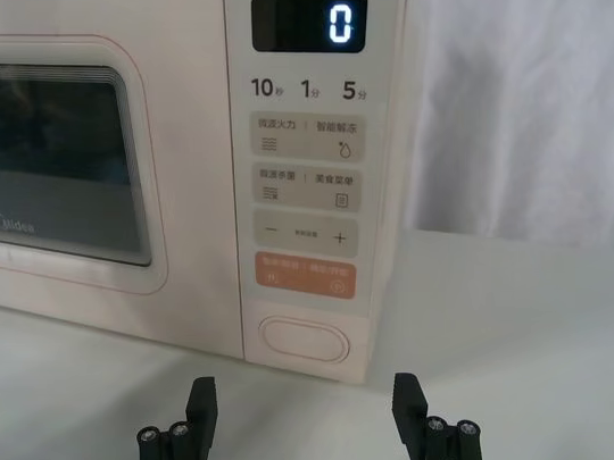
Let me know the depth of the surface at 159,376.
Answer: 29.6 cm
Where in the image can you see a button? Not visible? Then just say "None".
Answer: 306,341
